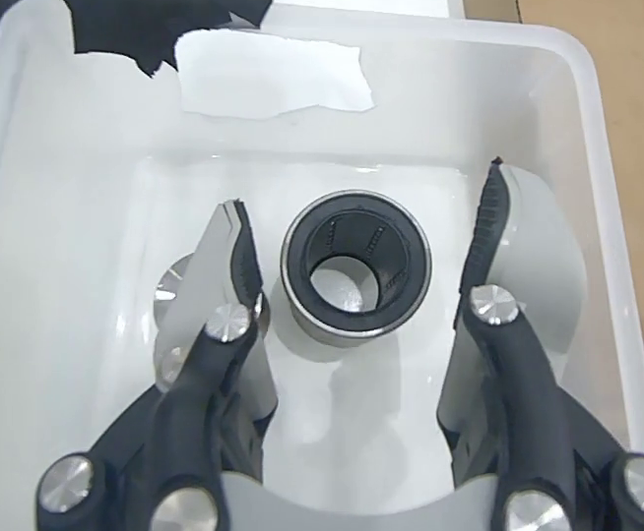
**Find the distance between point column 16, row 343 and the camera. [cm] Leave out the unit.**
17.1

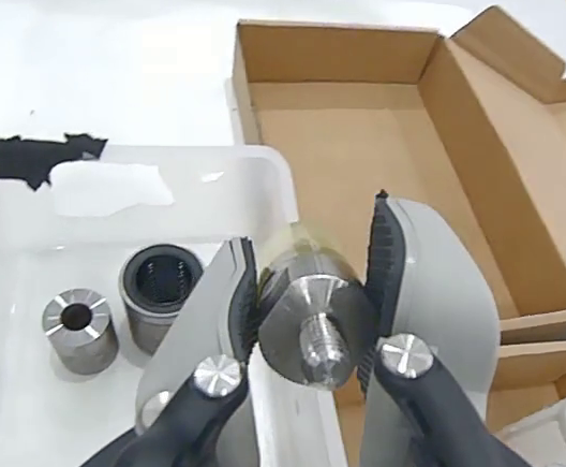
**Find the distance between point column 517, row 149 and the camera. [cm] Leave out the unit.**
44.8

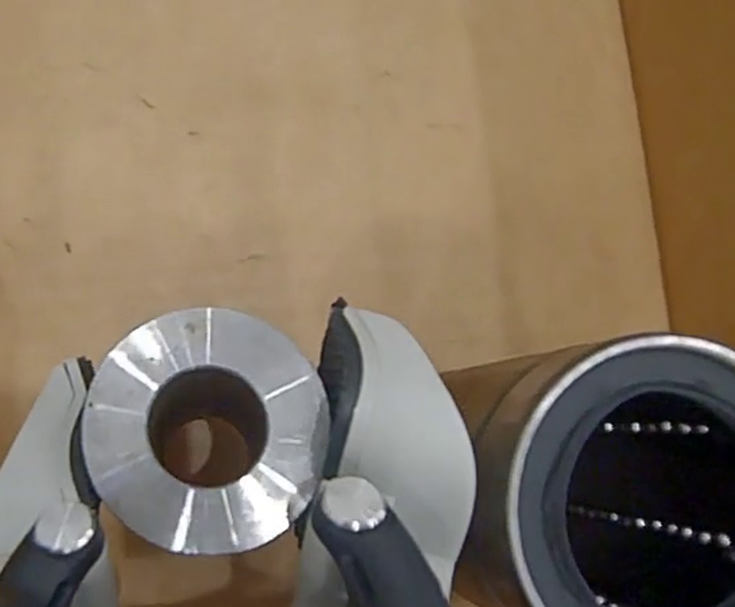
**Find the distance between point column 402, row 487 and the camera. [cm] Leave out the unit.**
9.7

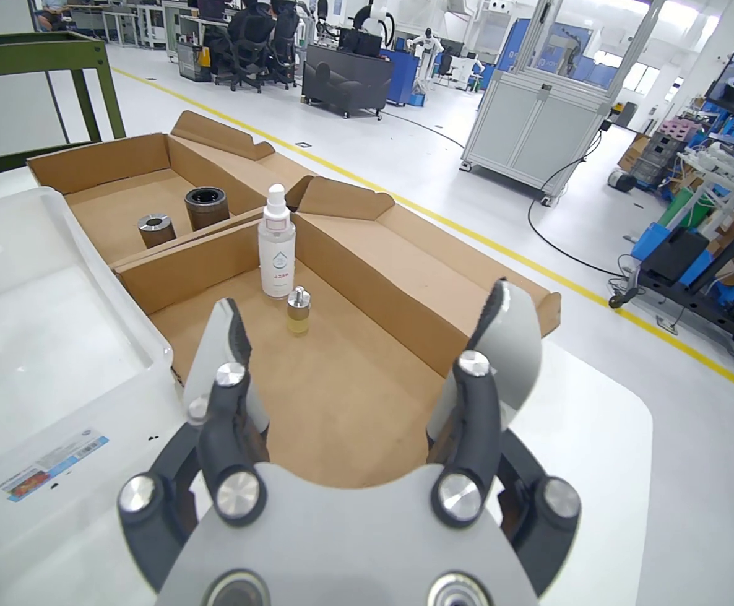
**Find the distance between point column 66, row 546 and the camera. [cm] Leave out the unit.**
18.6

